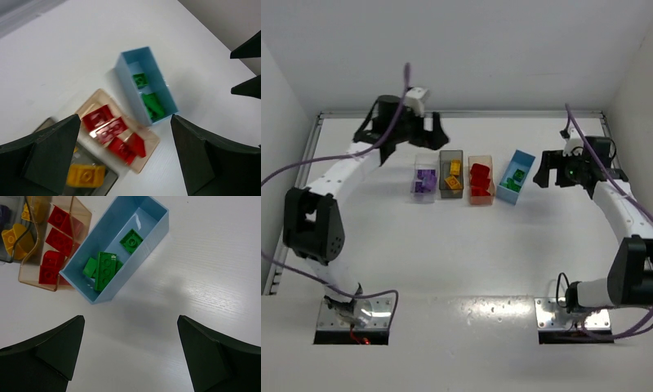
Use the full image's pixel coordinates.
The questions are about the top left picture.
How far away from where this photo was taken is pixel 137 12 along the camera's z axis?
1.550ft

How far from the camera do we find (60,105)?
1.117 ft

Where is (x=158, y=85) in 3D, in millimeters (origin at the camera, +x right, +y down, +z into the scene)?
(62, -29, 379)

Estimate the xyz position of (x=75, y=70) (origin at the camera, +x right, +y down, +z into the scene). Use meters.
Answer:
(-0.132, -0.064, 0.370)

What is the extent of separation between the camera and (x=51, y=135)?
3.87 inches

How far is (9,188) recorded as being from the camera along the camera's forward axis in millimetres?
68

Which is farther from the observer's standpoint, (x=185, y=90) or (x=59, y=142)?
(x=185, y=90)

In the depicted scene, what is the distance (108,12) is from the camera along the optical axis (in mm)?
441

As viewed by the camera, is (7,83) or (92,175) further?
(7,83)

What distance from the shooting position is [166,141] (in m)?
0.39

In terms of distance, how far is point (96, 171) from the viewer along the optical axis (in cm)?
28.6

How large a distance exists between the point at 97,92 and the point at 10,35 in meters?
0.24

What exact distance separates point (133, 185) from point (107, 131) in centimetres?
13.2

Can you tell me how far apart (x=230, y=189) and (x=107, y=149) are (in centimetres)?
29.4

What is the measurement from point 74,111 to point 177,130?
269mm

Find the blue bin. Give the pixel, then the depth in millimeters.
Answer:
[129,92], 363 millimeters

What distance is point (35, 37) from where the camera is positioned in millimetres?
363

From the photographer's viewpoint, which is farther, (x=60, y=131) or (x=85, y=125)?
(x=85, y=125)
